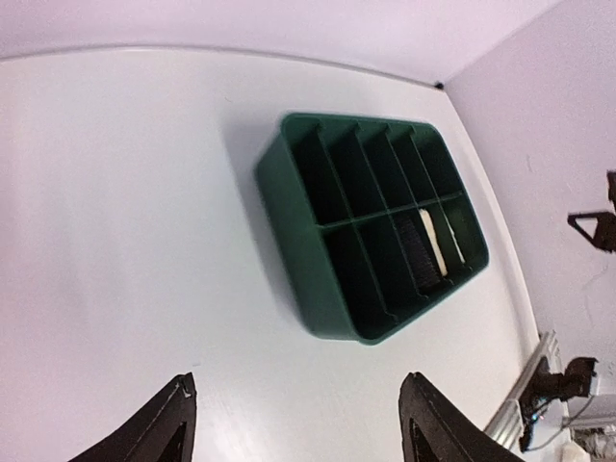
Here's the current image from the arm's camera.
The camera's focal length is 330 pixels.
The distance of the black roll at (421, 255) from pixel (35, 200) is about 0.42 m.
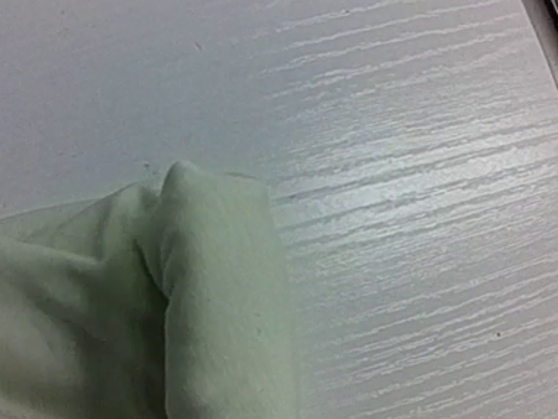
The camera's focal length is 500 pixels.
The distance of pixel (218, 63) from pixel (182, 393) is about 0.08 m.
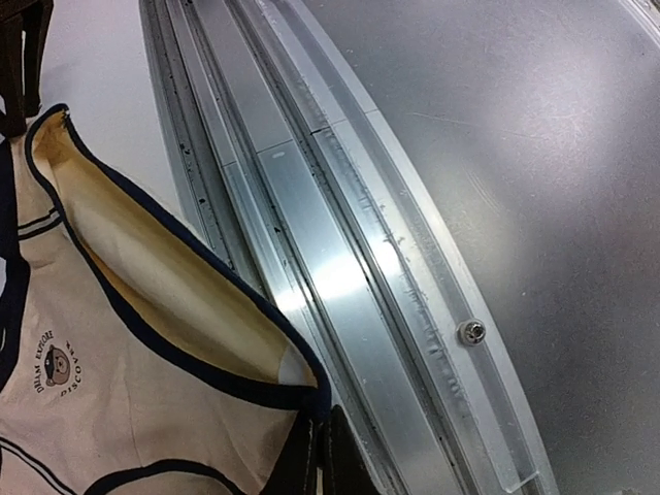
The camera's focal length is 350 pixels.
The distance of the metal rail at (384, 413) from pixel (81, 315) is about 0.15 m.
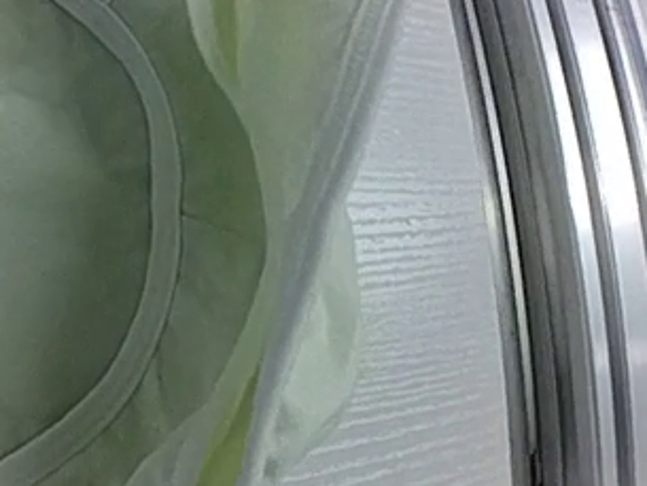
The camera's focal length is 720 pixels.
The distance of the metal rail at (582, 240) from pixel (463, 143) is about 0.05 m.
